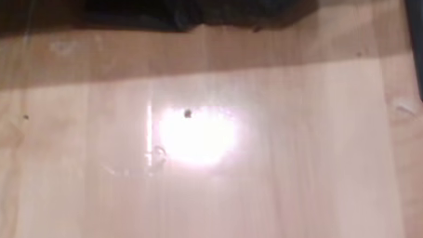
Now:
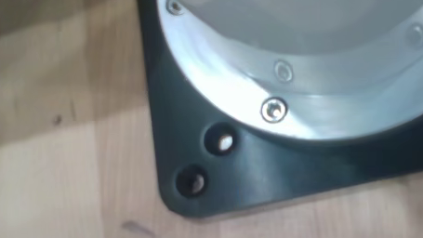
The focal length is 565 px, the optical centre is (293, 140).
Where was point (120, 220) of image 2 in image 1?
[396, 105]
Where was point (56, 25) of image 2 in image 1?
[355, 7]
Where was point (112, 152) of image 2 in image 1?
[390, 74]
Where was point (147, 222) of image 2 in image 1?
[410, 108]
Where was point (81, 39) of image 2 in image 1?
[370, 16]
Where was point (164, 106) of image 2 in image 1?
[422, 55]
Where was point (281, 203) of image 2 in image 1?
out of view
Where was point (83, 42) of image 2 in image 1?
[371, 18]
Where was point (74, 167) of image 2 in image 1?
[369, 78]
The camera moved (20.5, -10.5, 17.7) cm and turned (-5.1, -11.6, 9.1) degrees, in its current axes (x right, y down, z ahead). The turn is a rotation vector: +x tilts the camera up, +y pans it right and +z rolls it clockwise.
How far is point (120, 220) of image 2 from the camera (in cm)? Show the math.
In image 1: (396, 105)
Lens distortion: small
With the camera's turn undone = (396, 105) rotated by (5.1, 11.6, -9.1) degrees = (510, 24)
Disparity in x = 510 - 120 = 390 px
Pixels from centre = 510 - 293 = 217 px
Depth = (focal length * move right - pixels from centre * move ahead) / disparity = (565 * 20.5 - 217 * 17.7) / 390 = (11582.5 - 3840.9) / 390 = 7741.6 / 390 = 19.9 cm
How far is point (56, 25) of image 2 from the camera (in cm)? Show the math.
In image 1: (355, 7)
Lens distortion: small
With the camera's turn undone = (355, 7) rotated by (5.1, 11.6, -9.1) degrees = (450, -72)
Disparity in x = 450 - 56 = 394 px
Pixels from centre = 450 - 293 = 157 px
Depth = (focal length * move right - pixels from centre * move ahead) / disparity = (565 * 20.5 - 157 * 17.7) / 394 = (11582.5 - 2778.9) / 394 = 8803.6 / 394 = 22.3 cm
